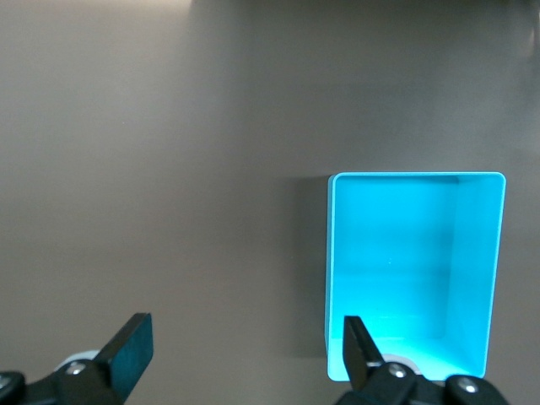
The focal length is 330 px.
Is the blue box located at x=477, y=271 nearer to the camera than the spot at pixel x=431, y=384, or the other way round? the spot at pixel x=431, y=384
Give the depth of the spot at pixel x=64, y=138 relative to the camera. 54.8 centimeters
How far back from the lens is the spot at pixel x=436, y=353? 56.3 centimeters
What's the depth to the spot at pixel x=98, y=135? 54.7 centimeters
